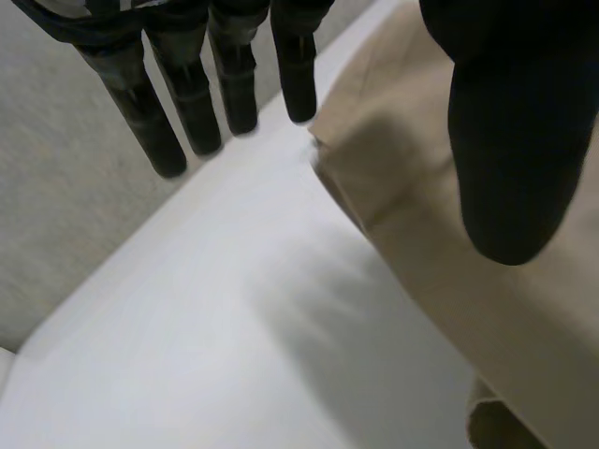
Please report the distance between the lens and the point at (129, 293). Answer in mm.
~475 mm
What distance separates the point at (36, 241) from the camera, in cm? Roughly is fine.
~60 cm
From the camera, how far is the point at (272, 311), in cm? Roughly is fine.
~27 cm
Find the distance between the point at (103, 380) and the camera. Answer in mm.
~359 mm
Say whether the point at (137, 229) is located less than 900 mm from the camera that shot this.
Yep
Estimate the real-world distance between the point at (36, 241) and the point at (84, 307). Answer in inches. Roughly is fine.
~6 in
